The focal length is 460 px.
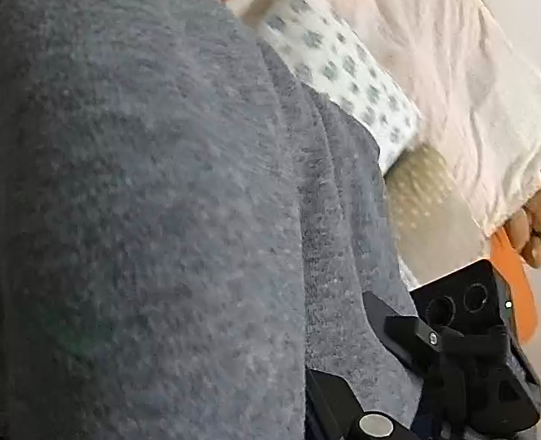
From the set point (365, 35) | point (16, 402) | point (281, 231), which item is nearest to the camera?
point (16, 402)

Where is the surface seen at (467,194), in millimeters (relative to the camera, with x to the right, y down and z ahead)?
(538, -66, 1163)

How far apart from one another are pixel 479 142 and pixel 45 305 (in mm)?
1265

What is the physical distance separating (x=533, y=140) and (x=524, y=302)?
0.563 metres

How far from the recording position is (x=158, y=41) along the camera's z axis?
83mm

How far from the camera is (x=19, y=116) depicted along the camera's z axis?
0.222 ft

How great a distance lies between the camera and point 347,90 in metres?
0.831

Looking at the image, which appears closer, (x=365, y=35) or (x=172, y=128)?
(x=172, y=128)

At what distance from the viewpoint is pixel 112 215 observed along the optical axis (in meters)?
0.067

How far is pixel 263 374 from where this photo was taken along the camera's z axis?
7.8cm

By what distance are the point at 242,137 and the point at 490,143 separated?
1260mm

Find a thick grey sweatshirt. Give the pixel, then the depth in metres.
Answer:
(94,172), 0.068 metres

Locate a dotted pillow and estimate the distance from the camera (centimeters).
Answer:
(349, 67), 82.2 centimeters

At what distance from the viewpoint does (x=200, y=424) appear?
6.7cm

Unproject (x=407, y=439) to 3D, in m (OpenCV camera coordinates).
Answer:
(0.029, 0.042, 0.082)

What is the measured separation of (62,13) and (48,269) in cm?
4.8

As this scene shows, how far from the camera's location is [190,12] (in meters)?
0.102

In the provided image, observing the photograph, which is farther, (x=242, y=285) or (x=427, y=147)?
(x=427, y=147)

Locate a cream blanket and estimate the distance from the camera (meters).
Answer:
(439,29), 1.009 meters

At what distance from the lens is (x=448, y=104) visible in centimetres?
105.7
